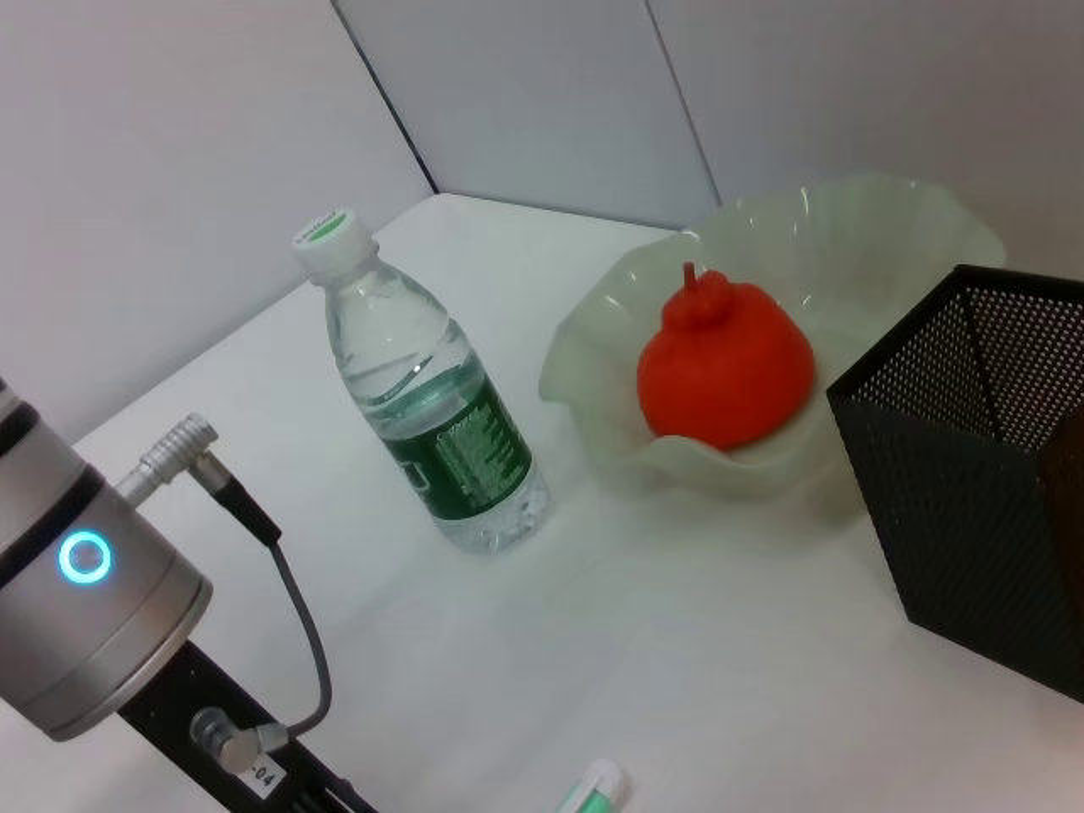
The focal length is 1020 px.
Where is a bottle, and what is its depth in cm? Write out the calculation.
Location: (427, 409)
Endpoints: (319, 217), (515, 544)
Apparent size = sqrt((515 - 319)**2 + (544 - 217)**2) = 381 px
True size ~ 17.8 cm
Distance from the camera = focal length * true size / apparent size = 1020 * 17.8 / 381 = 47.7 cm
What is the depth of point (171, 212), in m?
0.850
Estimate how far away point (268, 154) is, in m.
0.878
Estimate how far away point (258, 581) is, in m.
0.571
